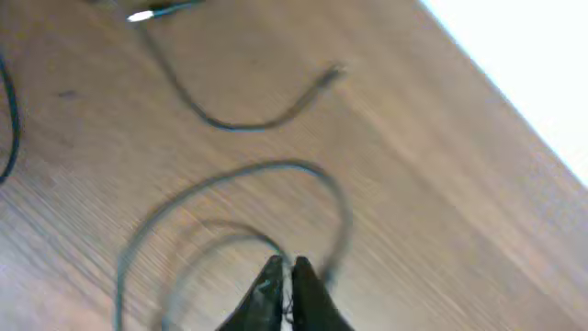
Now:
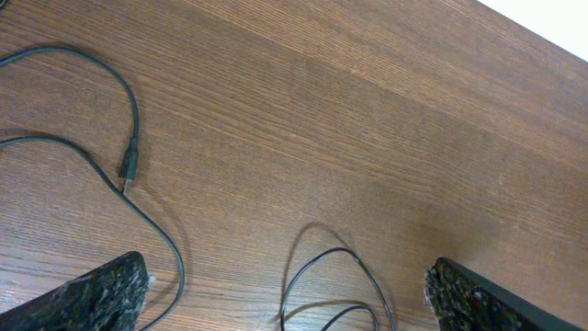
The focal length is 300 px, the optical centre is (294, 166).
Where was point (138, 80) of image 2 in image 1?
[352, 211]
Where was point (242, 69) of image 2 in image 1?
[431, 227]
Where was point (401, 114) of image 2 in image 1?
[538, 307]
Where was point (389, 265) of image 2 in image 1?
out of view
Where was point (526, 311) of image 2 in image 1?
on the gripper
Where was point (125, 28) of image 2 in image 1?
[359, 164]
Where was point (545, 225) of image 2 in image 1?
out of view
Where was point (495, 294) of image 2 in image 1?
on the gripper
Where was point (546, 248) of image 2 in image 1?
out of view
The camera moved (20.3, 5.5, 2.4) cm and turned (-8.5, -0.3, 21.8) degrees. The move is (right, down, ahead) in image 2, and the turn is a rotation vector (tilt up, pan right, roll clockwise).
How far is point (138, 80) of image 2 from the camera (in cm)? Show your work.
Same point in image 1: (352, 211)
Lens distortion: small
Corrected for the turn = (352, 211) rotated by (8.5, 0.3, -21.8) degrees = (357, 142)
Parallax in x = 357 − 138 = 219 px
Pixels from centre = 357 − 294 = 63 px
Depth = (focal length × move right − pixels from centre × move ahead) / parallax = (300 × 20.3 − 63 × 2.4) / 219 = (6090 − 151.2) / 219 = 5938.8 / 219 = 27.1 cm
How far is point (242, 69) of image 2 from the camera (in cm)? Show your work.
Same point in image 1: (431, 227)
Lens distortion: small
Corrected for the turn = (431, 227) rotated by (8.5, 0.3, -21.8) degrees = (437, 128)
Parallax in x = 437 − 242 = 195 px
Pixels from centre = 437 − 294 = 143 px
Depth = (focal length × move right − pixels from centre × move ahead) / parallax = (300 × 20.3 − 143 × 2.4) / 195 = (6090 − 343.2) / 195 = 5746.8 / 195 = 29.5 cm
